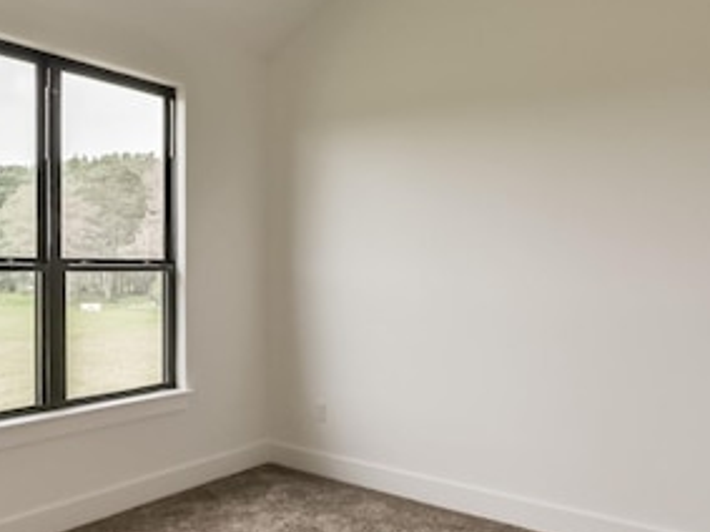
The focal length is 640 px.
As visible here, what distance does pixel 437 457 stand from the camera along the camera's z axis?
11.2ft

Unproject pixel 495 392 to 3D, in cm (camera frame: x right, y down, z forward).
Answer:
(70, 64, 323)

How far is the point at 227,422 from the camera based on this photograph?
3.90 m

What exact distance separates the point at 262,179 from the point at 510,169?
167cm

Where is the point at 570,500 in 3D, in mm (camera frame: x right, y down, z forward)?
(1004, 1096, 3004)

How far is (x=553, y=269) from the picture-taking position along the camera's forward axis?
3052 mm

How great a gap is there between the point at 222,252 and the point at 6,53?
1542mm

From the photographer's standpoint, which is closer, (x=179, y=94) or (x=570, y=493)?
(x=570, y=493)

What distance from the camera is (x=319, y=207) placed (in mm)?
3909

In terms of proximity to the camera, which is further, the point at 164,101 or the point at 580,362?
the point at 164,101

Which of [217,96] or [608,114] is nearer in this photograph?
[608,114]

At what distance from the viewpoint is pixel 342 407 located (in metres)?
3.81

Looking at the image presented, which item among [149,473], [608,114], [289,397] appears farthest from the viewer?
[289,397]

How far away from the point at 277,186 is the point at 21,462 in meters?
2.13

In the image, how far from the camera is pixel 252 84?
405cm

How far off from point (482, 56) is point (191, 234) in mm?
1893

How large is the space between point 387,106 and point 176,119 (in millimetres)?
1226

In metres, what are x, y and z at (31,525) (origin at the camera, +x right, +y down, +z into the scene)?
(-1.48, 1.18, 2.89)

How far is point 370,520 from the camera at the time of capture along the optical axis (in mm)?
3172

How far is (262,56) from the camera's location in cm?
408

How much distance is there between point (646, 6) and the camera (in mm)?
2818

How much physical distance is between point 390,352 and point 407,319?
224mm

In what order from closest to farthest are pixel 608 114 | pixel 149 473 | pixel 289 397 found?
pixel 608 114 → pixel 149 473 → pixel 289 397
